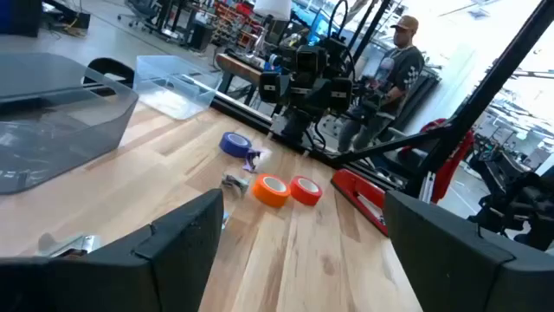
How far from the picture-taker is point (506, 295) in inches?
2.23

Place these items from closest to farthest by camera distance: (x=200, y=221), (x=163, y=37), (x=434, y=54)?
(x=200, y=221), (x=434, y=54), (x=163, y=37)

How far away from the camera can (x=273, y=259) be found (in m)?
0.355

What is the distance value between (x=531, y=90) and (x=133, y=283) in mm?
4660

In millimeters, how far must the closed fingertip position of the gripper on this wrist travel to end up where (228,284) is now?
223

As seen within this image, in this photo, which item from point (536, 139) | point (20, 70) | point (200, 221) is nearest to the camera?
point (200, 221)

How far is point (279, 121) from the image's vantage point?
0.796 meters

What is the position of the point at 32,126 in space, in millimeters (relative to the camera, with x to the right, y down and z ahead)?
(-330, -43, 370)

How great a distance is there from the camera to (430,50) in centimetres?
425.9

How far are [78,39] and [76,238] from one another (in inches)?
167.25

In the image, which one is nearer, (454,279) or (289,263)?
(454,279)

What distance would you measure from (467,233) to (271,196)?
15.43 inches

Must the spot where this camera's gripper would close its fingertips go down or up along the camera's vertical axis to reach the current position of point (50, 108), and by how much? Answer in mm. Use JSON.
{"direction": "up", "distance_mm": 93}

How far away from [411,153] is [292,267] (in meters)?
0.680

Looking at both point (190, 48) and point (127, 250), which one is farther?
point (190, 48)

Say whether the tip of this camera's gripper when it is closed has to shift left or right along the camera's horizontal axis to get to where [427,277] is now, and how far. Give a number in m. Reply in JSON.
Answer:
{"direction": "right", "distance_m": 0.033}

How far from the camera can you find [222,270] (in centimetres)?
30.4

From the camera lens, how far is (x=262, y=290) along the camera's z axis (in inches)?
11.95

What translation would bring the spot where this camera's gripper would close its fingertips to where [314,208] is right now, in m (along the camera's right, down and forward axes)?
(0.056, 0.074, 0.415)

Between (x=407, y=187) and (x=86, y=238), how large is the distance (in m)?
0.743

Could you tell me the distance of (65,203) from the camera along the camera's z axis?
0.945ft

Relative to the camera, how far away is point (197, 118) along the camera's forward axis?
0.652 m

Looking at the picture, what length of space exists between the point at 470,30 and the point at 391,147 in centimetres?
447.8

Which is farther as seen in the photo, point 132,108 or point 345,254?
point 345,254

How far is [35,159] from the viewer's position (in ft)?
0.876

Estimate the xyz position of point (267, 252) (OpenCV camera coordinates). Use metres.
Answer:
(-0.015, 0.121, 0.361)

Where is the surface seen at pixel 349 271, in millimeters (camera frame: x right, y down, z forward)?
(101, 163, 401)
